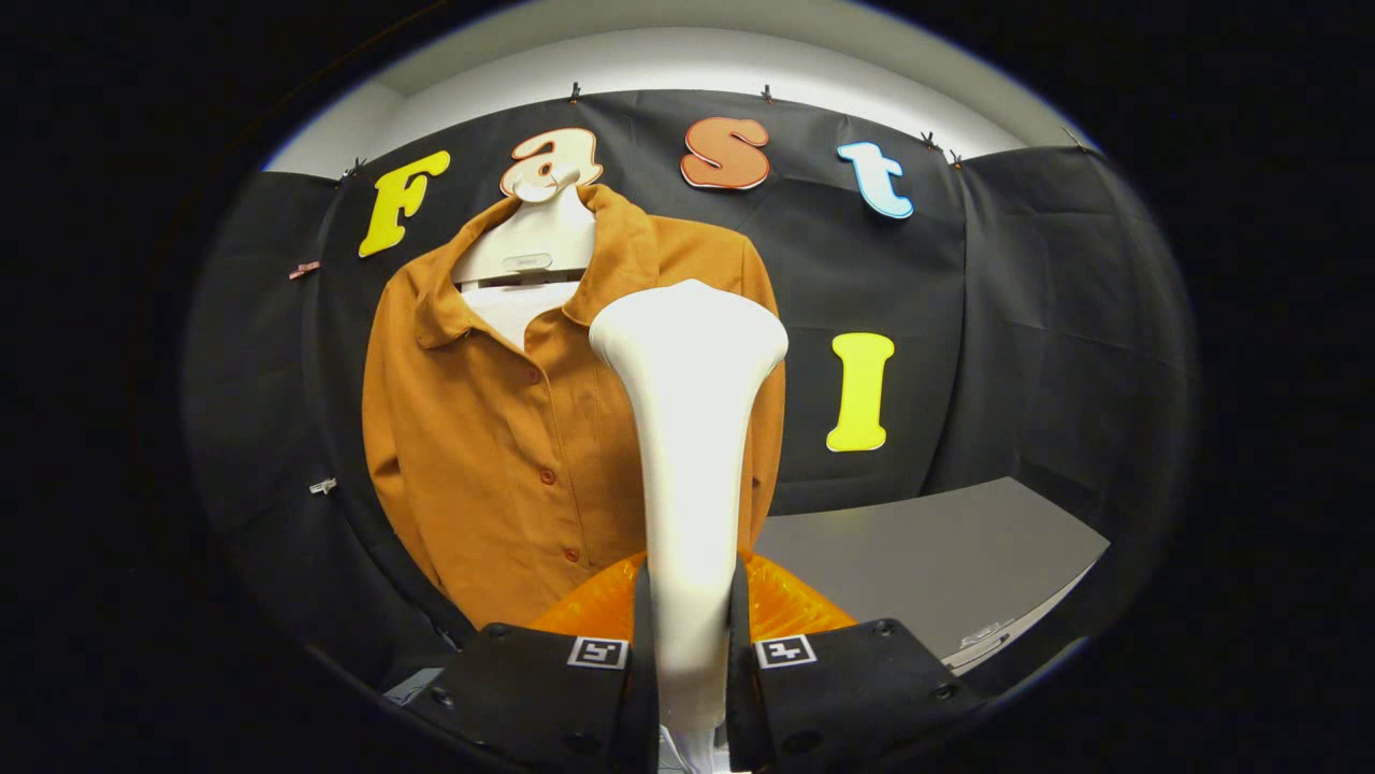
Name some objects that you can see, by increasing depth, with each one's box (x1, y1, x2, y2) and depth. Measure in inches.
white clothes hanger: [452, 164, 595, 292]; 10.6 in
brown button-up shirt: [362, 185, 784, 628]; 11.3 in
yellow letter I: [827, 332, 895, 452]; 30.0 in

